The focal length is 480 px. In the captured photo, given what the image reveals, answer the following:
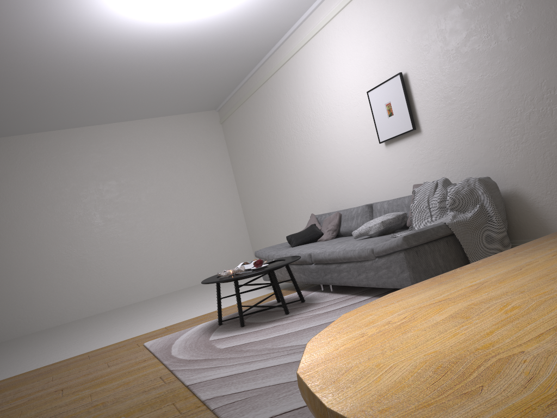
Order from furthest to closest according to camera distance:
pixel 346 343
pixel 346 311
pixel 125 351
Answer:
1. pixel 125 351
2. pixel 346 311
3. pixel 346 343

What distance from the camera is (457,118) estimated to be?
4241mm

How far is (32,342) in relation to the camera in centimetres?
659

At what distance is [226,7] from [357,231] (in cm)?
287

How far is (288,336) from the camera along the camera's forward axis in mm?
3394

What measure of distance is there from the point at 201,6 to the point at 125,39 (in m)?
1.01

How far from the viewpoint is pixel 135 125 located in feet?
29.0

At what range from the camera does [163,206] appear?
8.89 meters

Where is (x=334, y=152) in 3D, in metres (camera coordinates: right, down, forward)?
(0.47, -0.72, 6.12)

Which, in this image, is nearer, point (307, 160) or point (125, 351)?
point (125, 351)

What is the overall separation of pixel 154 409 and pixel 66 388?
1.33 metres

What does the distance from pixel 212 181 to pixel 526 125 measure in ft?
21.7

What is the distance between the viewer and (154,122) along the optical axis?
8.99 m

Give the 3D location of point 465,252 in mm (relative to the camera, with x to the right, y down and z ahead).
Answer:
(1252, 319, 3601)

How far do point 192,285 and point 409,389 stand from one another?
29.7 ft

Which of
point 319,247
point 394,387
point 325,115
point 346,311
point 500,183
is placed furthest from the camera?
point 325,115

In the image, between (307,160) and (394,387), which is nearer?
(394,387)

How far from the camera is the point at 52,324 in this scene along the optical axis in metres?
7.90

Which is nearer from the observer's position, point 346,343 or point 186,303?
point 346,343

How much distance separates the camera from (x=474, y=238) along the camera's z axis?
12.0ft

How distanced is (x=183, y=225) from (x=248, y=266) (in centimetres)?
476

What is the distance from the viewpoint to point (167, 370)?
10.9ft

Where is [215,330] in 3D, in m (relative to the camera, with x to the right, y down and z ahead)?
(-0.72, 1.06, 4.24)
